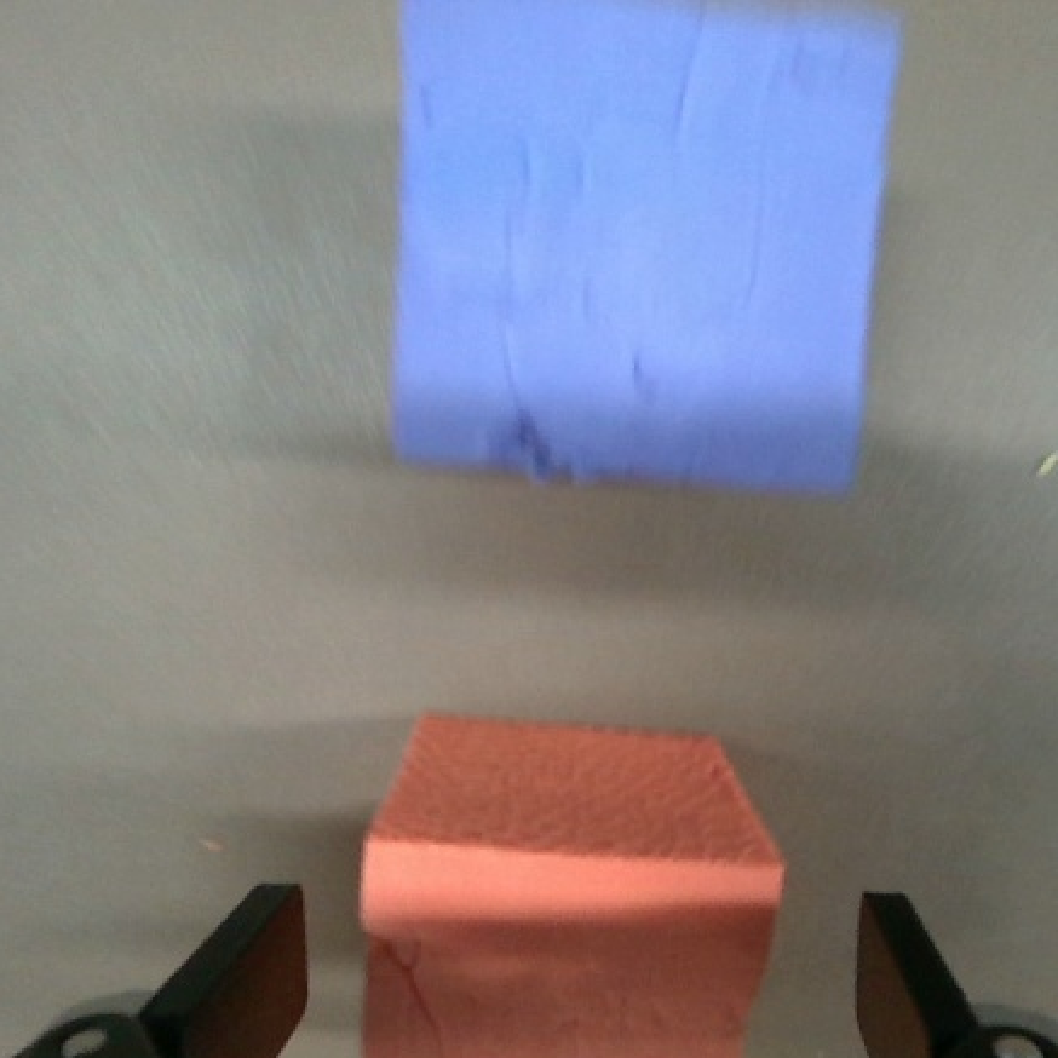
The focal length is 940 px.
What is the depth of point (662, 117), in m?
0.12
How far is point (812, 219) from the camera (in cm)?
11.9
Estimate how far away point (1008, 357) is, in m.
0.18
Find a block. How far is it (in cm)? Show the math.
Position in the image: (572, 882)
Edges: (369, 939), (768, 939)
Size in the image = 768 - 369 = 399 px
Actual size ≈ 5.6 cm
Distance = focal length * actual size / size in the image = 940 * 5.6 / 399 = 13.2 cm
